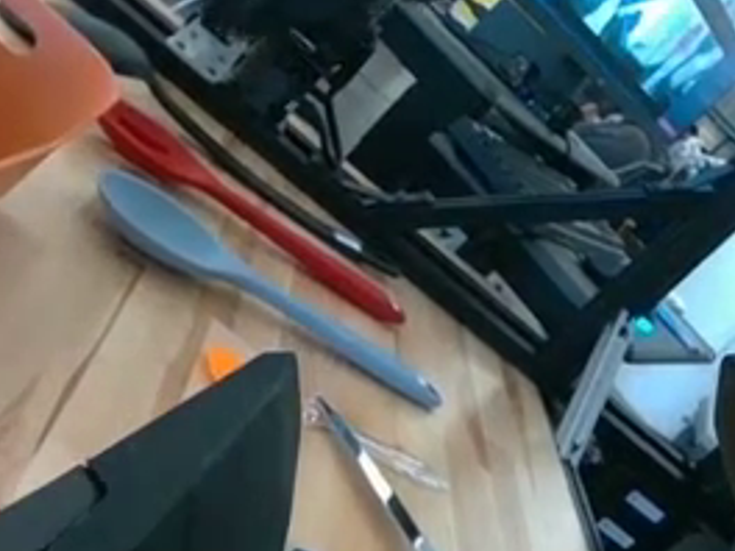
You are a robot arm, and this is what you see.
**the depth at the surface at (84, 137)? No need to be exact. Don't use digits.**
three hundred ninety-seven millimetres

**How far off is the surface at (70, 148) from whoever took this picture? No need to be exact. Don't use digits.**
three hundred eighty-five millimetres

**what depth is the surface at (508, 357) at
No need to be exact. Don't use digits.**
five hundred ninety-two millimetres

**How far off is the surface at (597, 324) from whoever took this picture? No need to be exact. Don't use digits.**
six hundred fifty-five millimetres

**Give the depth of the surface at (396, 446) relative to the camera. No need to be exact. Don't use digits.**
four hundred nine millimetres

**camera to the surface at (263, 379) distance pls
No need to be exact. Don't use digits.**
ninety-seven millimetres

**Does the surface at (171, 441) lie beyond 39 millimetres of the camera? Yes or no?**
yes

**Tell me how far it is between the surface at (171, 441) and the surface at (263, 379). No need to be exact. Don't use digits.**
seventeen millimetres

